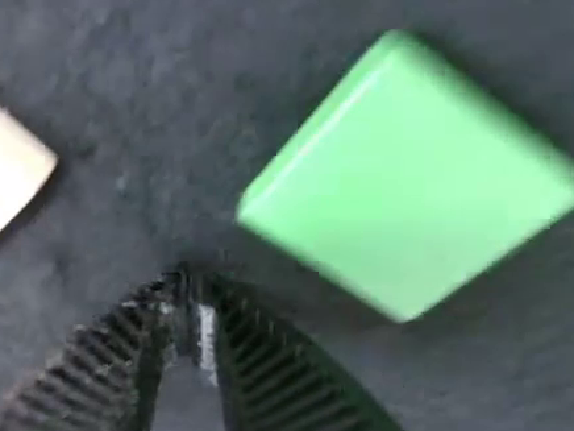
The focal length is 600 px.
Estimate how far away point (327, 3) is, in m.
0.09
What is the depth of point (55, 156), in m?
0.11
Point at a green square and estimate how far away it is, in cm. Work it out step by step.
Pixel: (412, 173)
Opposite edges: (345, 287), (490, 99)
Span in pixels = sqrt((490 - 345)^2 + (287 - 99)^2) = 237 px
Physical span: about 3.9 cm
Distance from the camera = focal length * physical span / span in pixels = 600 * 3.9 / 237 = 9.9 cm
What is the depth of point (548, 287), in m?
0.11
